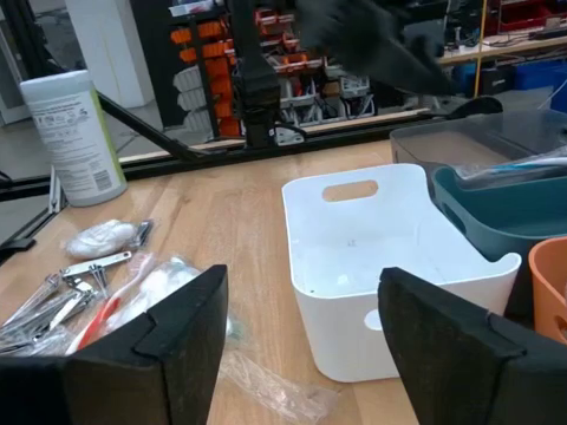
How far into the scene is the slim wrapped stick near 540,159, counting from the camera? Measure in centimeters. 39.3cm.
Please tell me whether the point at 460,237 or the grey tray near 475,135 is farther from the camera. The grey tray near 475,135.
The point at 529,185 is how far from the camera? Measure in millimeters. 380mm.
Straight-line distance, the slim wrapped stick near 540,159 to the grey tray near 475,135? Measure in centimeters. 16.9cm.
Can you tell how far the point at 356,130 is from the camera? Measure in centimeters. 77.5cm.
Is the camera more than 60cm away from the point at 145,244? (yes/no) No.
